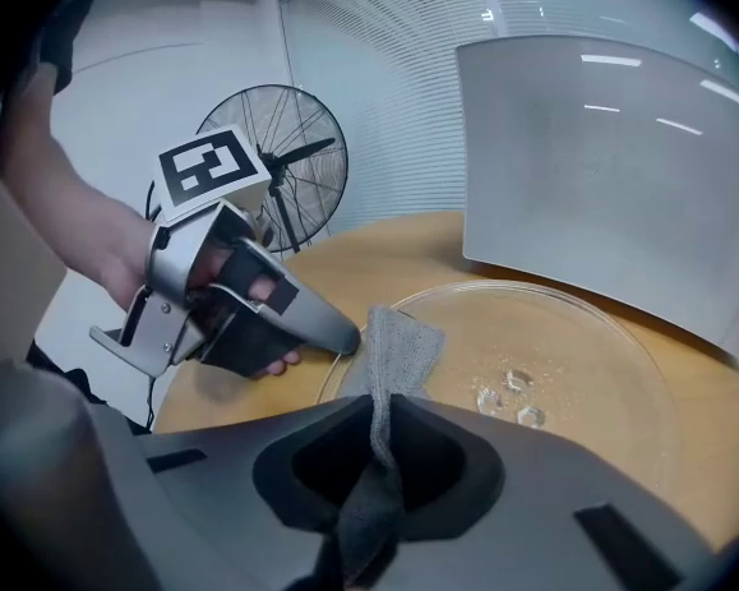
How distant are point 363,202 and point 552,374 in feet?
3.55

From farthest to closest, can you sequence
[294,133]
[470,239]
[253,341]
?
1. [294,133]
2. [470,239]
3. [253,341]

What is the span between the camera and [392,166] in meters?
0.80

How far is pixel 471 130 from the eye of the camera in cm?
14.3

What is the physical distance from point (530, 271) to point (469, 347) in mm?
121

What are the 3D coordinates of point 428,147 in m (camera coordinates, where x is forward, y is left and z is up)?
(0.663, -0.232, 0.611)

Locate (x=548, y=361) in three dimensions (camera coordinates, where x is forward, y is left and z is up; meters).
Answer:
(0.106, -0.132, -0.049)

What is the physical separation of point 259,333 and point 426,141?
2.934 ft

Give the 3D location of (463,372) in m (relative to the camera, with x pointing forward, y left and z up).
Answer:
(0.123, -0.067, -0.055)

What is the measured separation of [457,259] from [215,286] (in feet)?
0.93

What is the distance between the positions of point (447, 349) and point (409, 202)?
86.7 cm

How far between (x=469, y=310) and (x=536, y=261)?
0.09m

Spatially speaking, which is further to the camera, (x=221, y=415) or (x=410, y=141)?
(x=410, y=141)

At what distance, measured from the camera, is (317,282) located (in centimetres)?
30.1

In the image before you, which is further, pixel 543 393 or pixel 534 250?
pixel 534 250

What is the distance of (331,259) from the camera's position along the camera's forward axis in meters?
0.38

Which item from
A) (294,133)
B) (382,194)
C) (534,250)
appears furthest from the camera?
(382,194)

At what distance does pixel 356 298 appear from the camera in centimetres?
23.7

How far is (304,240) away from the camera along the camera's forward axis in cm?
95.2

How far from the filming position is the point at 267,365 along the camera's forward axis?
5.65 inches

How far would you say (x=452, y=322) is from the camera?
0.16 m

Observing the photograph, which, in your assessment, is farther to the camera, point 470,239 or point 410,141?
point 410,141

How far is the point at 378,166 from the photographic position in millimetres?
839
